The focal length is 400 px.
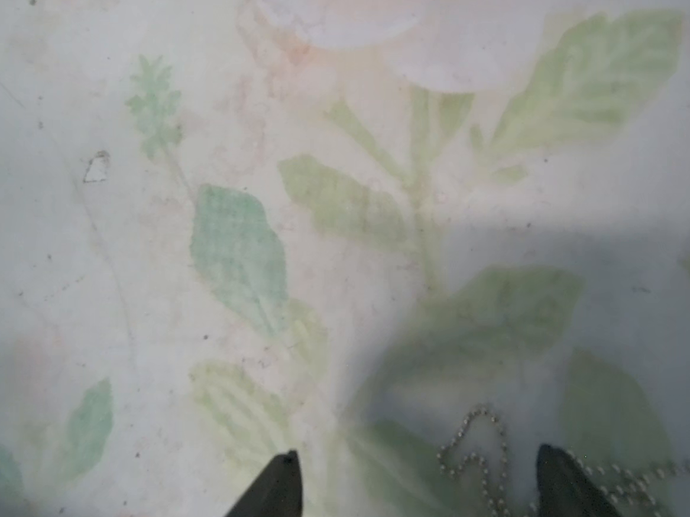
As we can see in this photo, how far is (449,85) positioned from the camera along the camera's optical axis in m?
0.114

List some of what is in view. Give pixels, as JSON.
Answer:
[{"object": "fine silver bead-chain necklace", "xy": [480, 414]}]

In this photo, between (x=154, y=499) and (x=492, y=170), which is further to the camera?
(x=154, y=499)

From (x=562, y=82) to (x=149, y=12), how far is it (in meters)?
0.150

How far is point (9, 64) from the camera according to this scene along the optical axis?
0.185 meters

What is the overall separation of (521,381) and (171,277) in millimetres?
118

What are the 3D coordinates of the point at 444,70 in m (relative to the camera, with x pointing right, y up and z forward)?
(0.031, 0.053, 0.114)

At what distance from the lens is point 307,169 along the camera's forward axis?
131 mm

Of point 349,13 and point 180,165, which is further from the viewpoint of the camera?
point 180,165

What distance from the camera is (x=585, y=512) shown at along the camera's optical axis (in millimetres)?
67

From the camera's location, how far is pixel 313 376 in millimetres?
127

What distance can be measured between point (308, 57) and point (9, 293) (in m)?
0.145

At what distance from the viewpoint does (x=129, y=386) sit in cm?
15.3

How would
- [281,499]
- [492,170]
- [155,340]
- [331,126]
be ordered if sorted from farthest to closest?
[155,340], [331,126], [492,170], [281,499]

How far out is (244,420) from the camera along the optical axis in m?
0.135

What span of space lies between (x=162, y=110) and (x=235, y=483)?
12.2 cm

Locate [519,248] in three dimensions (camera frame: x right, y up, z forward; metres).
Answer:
(0.049, 0.003, 0.104)

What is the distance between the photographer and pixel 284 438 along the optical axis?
0.425 ft
